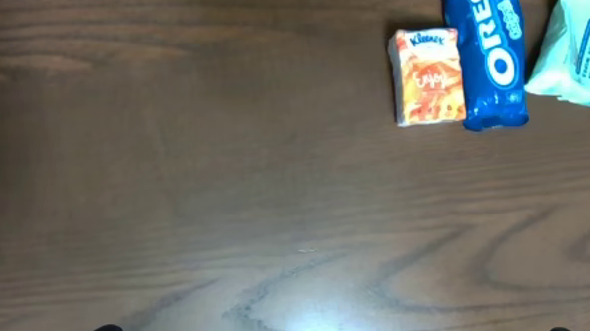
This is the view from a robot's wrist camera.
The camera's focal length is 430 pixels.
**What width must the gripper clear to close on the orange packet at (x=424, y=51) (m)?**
0.055 m

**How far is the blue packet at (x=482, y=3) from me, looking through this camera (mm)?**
337 mm

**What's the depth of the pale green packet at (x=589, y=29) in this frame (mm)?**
366 mm

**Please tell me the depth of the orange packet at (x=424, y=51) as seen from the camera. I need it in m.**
0.339 m

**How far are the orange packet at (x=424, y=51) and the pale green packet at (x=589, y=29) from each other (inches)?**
6.0 in

